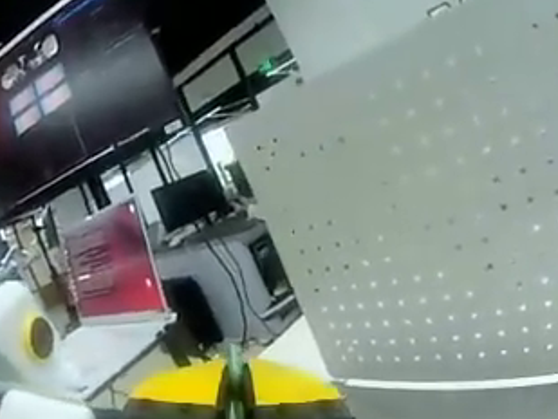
- What's the z-distance of the red laptop near (x=103, y=271) from the camera?
- roughly 0.750 m
- pixel (x=304, y=65) vs the dark screen near (x=64, y=127), which is further away
- pixel (x=304, y=65)
- How far into the scene is pixel (x=9, y=93), counting from the camera?
- roughly 0.611 m
- Estimate the distance between the camera and pixel (x=35, y=190).
- roughly 0.638 m
- how far is it the dark screen near (x=64, y=127) to pixel (x=434, y=188)
- roughly 0.616 m
